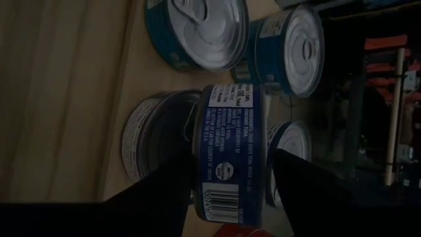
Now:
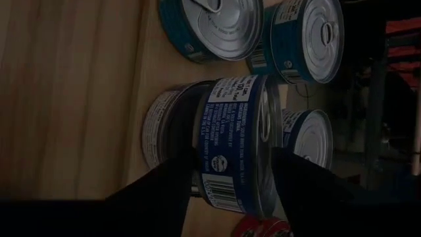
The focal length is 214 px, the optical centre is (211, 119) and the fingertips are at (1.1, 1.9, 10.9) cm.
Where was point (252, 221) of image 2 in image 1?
[230, 231]
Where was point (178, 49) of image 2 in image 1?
[163, 57]
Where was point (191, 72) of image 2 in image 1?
[176, 81]
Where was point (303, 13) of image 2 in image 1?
[286, 29]
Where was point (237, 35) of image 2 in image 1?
[222, 46]
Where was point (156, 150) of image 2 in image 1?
[136, 158]
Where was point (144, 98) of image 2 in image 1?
[125, 104]
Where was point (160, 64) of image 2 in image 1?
[144, 71]
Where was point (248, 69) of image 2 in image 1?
[233, 80]
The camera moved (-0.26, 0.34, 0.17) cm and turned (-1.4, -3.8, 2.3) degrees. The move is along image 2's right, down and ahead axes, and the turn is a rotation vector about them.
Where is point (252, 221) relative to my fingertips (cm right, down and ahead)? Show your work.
In image 1: (230, 231)
Lens distortion: small
Without the rotation = (230, 231) rotated by (1.4, 3.8, -2.3) degrees = (248, 224)
Disparity in x = 248 - 252 = -4 px, too small to triangulate
Depth ~ 22.8 cm
Right of the camera = (x - centre x) * depth / focal length = (252 - 211) * 22.8 / 214 = 4.4 cm
Down from the camera = (y - centre y) * depth / focal length = (221 - 119) * 22.8 / 214 = 10.9 cm
From the fingertips = (right, down, depth) - fingertips = (4.4, 10.9, 22.8) - (1.1, 1.9, 10.9) = (3.3, 9.0, 11.9) cm
Between the fingers? no
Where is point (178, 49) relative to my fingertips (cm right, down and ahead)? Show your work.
In image 1: (163, 57)
Lens distortion: small
Without the rotation = (163, 57) rotated by (1.4, 3.8, -2.3) degrees = (175, 54)
Disparity in y = 54 - 49 = 5 px, too small to triangulate
Depth ~ 16.8 cm
Right of the camera = (x - centre x) * depth / focal length = (178 - 211) * 16.8 / 214 = -2.6 cm
Down from the camera = (y - centre y) * depth / focal length = (49 - 119) * 16.8 / 214 = -5.5 cm
From the fingertips = (right, down, depth) - fingertips = (-2.6, -5.5, 16.8) - (1.1, 1.9, 10.9) = (-3.7, -7.4, 5.9) cm
Between the fingers? no
